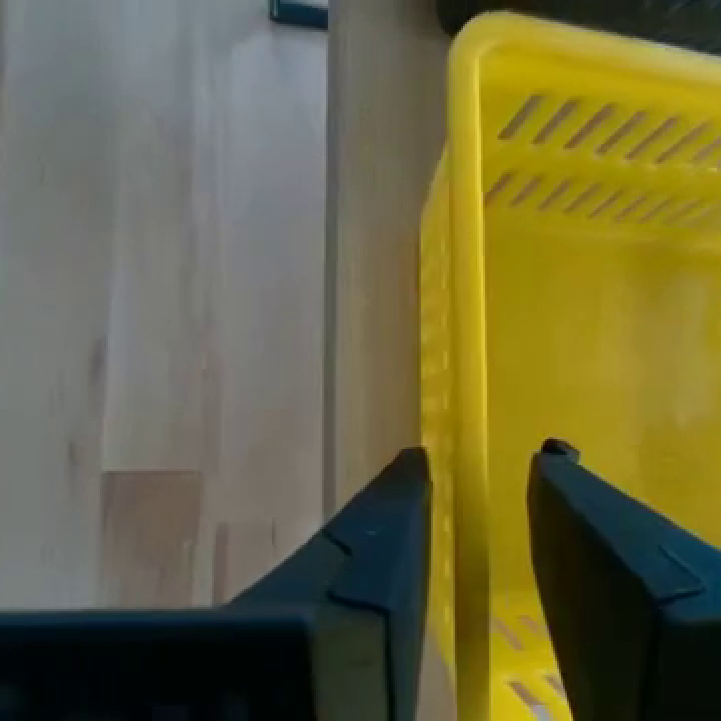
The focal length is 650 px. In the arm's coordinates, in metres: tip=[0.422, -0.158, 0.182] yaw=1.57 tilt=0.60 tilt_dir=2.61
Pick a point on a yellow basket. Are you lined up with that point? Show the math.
Yellow basket: pixel (709, 381)
Going straight down, the gripper lands at: (304, 465)
Offset right in the picture ≈ 0.104 m
Offset up in the picture ≈ 0.027 m
Picture right, in the arm's axes = (cos(yaw), sin(yaw)) = (cos(1.57), sin(1.57)) = (0.001, 1.000)
Picture up, in the arm's axes = (-sin(yaw), cos(yaw)) = (-1.000, 0.001)
Move = offset right × picture right + offset up × picture up = 0.104 × (0.001, 1.000) + 0.027 × (-1.000, 0.001) = (-0.027, 0.104) m
New position = tip + move = (0.422, -0.158) + (-0.027, 0.104) = (0.395, -0.054) m
Length of the move = √((-0.027)² + 0.104²) = 0.107 m
Lined up (within 0.02 m)? 0.107 ≥ 0.02, so no
